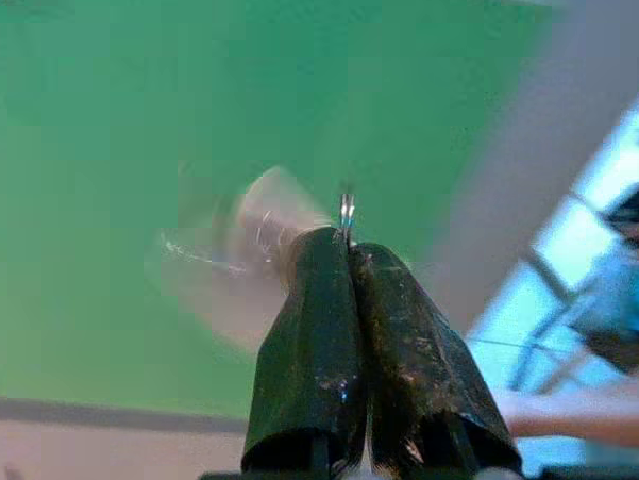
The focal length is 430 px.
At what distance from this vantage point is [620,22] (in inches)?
7.70

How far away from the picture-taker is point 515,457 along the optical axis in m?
0.06

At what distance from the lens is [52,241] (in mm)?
241

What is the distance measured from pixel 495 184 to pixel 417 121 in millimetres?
64

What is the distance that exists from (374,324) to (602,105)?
0.723 feet

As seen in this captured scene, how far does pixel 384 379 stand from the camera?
0.06 metres

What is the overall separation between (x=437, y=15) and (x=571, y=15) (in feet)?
0.20

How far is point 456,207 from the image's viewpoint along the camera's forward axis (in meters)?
0.25

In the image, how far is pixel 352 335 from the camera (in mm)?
63

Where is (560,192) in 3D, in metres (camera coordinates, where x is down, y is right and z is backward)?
(-0.028, 0.140, -0.249)

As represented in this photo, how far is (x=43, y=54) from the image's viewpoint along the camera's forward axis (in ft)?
0.61

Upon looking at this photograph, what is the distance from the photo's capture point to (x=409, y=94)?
205 millimetres

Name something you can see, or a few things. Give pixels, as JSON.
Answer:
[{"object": "blurred pale key tag", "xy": [245, 234]}]

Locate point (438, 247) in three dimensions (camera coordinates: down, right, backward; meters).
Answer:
(0.005, 0.073, -0.264)

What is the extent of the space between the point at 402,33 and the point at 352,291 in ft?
0.52
